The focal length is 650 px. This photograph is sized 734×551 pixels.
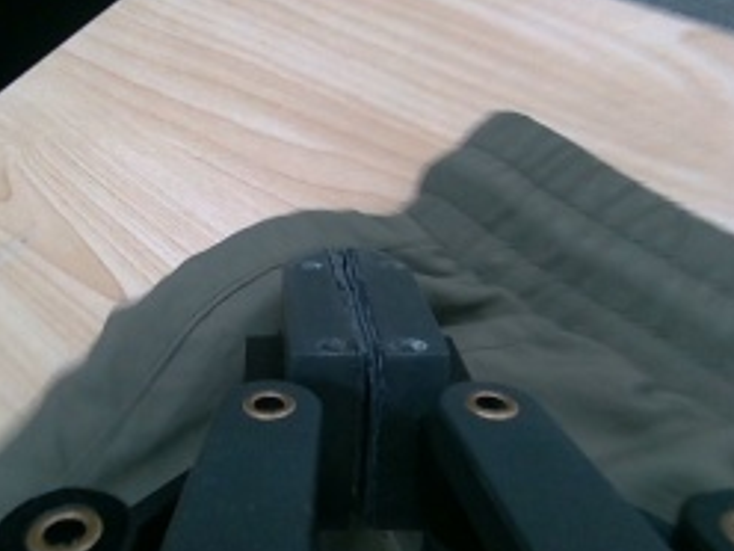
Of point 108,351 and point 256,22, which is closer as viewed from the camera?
point 108,351

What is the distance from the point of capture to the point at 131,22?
26.8 cm

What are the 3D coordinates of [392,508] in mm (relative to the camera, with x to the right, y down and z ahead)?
(3, 29, 82)

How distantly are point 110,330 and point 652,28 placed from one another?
0.674ft

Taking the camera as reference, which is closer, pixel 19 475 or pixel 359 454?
pixel 359 454

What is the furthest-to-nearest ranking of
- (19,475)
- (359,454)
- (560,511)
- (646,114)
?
(646,114), (19,475), (359,454), (560,511)

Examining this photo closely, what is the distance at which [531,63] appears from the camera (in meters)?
0.23

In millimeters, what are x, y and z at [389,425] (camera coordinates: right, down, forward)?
(2, 19, 81)

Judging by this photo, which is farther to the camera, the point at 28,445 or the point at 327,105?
the point at 327,105

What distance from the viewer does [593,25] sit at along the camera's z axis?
0.768 ft

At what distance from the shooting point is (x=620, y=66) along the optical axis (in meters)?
0.22

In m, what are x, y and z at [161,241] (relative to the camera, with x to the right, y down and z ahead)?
(-0.068, -0.011, 0.205)

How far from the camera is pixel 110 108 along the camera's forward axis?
0.24 meters

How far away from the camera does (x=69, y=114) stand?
242 millimetres

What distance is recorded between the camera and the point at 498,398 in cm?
7.5

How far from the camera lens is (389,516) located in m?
0.08

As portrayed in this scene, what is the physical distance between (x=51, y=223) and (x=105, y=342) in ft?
0.19

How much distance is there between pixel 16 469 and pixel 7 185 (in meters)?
0.11

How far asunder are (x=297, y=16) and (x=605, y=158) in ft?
0.43

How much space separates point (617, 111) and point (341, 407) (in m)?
0.17

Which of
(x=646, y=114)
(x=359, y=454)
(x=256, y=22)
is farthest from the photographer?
(x=256, y=22)

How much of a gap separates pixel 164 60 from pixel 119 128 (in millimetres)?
38

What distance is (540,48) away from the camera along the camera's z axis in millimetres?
231
